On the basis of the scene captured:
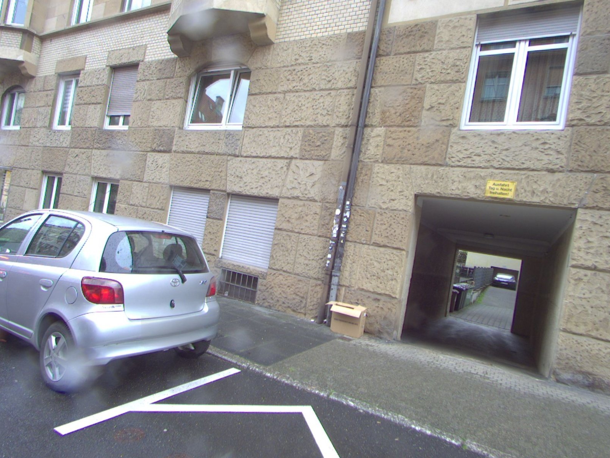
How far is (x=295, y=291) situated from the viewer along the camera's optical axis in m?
7.12

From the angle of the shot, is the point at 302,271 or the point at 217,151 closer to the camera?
the point at 302,271

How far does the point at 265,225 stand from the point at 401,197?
287 cm

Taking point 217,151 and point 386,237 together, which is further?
point 217,151

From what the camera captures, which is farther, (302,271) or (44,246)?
(302,271)

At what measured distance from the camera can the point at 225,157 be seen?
8337 mm

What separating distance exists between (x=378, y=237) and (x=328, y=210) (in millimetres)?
1106

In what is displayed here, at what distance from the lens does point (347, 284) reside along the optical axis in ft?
21.8

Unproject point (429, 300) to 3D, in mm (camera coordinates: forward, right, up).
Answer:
(11335, 3739, -2084)

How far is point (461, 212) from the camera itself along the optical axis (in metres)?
7.46

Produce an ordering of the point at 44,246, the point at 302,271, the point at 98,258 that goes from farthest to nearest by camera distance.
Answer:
the point at 302,271
the point at 44,246
the point at 98,258

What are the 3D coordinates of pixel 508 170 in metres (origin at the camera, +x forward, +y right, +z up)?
(5.61, 3.00, 0.83)

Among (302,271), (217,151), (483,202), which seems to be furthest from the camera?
(217,151)

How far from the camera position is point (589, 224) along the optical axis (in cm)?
507

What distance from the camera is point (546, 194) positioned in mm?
5330

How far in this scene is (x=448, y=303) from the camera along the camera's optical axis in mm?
14466

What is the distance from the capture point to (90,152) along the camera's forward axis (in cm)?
1106

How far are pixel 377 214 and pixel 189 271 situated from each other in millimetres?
3652

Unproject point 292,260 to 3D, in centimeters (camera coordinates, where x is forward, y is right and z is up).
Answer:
(725, -24, -59)

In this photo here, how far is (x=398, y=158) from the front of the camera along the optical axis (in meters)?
6.45

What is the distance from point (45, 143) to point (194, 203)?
730 centimetres

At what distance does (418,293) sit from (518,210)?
4232 millimetres

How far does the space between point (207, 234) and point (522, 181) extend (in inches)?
241
